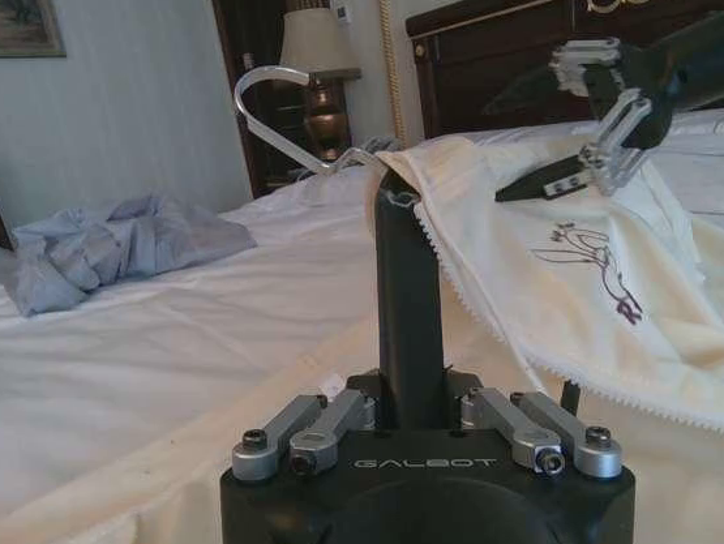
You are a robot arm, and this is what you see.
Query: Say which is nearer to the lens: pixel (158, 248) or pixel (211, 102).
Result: pixel (158, 248)
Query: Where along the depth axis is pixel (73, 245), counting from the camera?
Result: approximately 2.8 ft
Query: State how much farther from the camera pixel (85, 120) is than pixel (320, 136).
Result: approximately 1.5 ft
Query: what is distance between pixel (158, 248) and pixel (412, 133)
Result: approximately 5.9 ft
